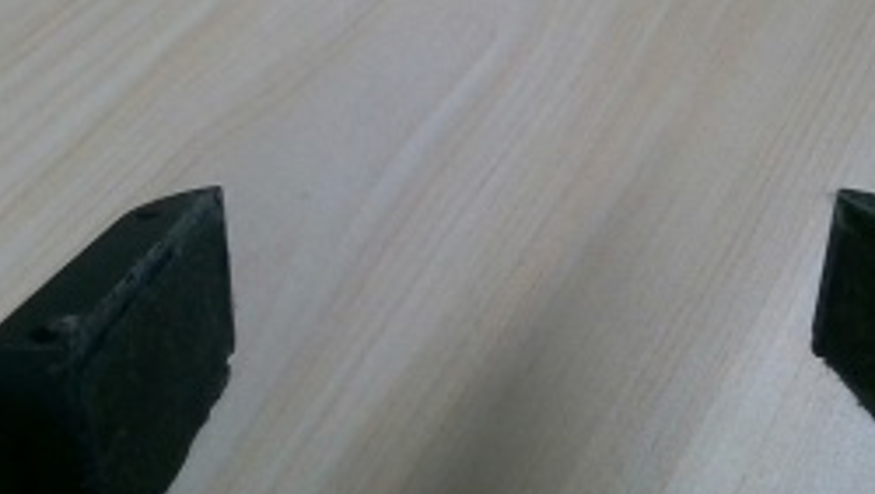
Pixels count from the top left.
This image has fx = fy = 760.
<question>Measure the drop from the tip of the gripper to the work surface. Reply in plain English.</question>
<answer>The drop is 4.7 centimetres.</answer>
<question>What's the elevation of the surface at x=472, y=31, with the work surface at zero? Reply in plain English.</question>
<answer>It's 0.0 centimetres up.</answer>
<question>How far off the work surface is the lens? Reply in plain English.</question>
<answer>It's 15.1 centimetres up.</answer>
